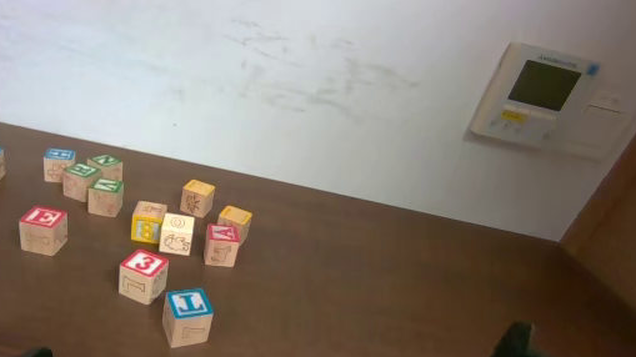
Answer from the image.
the red-faced cube at 145,267 - width	4 centimetres
sensor-to-wooden cube at 188,318 distance	30 centimetres
required jaw opening for the wooden cube at 188,318	4 centimetres
distance between the wooden cube at 188,318 and the red-faced cube at 145,267	6 centimetres
the red-faced cube at 145,267 range from camera	33 centimetres
